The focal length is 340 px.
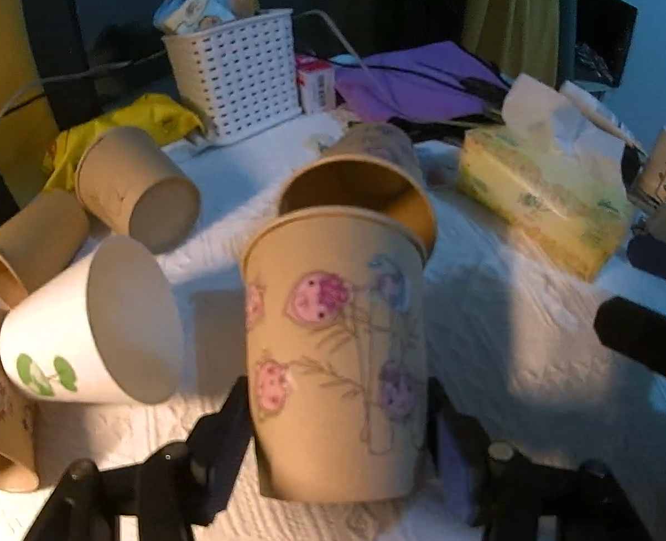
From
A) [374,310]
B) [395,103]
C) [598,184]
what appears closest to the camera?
[374,310]

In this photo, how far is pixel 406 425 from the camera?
8.2cm

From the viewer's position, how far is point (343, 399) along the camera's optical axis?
0.262 ft

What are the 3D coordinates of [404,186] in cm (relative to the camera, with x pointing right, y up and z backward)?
(2.9, 3.5, -13.6)

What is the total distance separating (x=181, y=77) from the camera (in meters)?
0.26

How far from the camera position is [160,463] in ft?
0.21

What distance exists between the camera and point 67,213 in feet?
0.59

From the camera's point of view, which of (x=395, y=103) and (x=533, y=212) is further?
(x=395, y=103)

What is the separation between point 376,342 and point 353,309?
1.1cm

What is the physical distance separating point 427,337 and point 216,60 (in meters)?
0.26

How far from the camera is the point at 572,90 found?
0.26m

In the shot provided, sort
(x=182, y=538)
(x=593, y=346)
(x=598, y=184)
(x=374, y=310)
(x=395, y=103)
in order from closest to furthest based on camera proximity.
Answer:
(x=182, y=538) → (x=374, y=310) → (x=593, y=346) → (x=598, y=184) → (x=395, y=103)

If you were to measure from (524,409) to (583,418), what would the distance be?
3.6 cm

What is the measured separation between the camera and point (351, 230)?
10.0cm

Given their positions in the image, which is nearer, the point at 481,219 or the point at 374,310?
the point at 374,310

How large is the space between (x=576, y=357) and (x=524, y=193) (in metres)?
0.10

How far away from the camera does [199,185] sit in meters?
0.24

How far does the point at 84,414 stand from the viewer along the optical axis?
4.94 inches

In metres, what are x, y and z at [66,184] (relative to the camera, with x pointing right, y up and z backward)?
(-0.205, 0.072, -0.196)

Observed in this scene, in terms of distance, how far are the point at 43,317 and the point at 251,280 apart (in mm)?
87

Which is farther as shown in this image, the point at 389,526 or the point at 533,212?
the point at 533,212

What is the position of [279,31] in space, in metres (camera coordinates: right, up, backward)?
(-0.047, 0.215, -0.245)

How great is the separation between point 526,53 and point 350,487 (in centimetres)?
99.1
